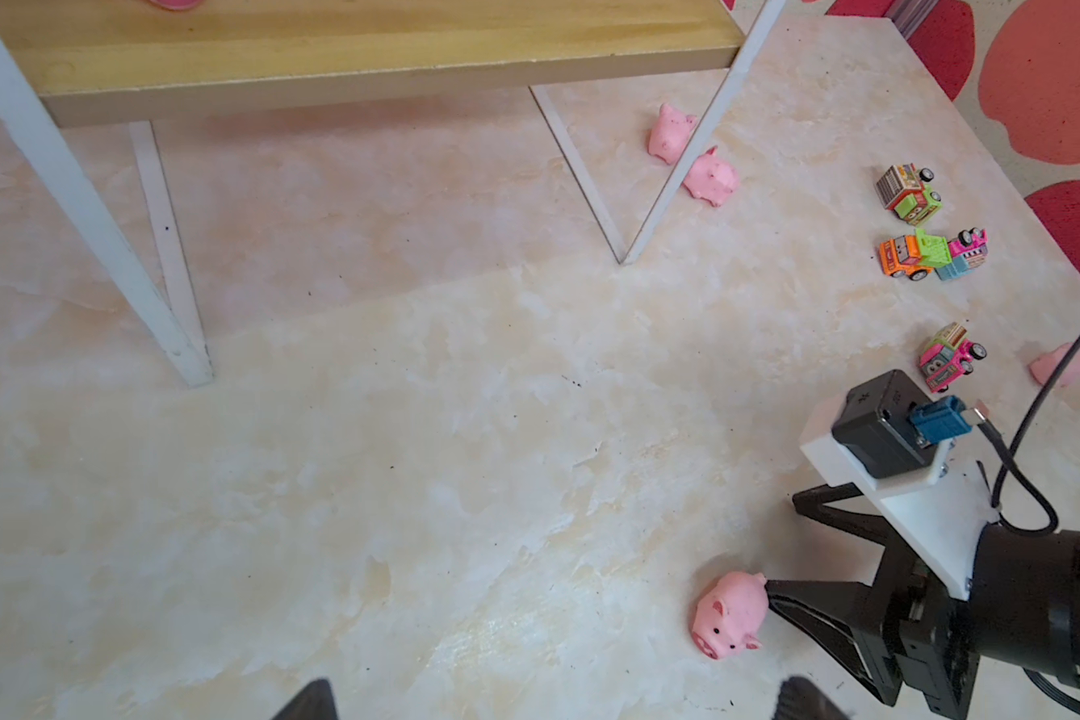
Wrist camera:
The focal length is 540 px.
Q: Trimming one side off the image so that the soft pink pig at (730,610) is cut out, which side goes, the left or right?
A: Right.
Q: Would you be wrong to say the soft pink pig is in neither the centre nor the right of the picture?
A: Yes.
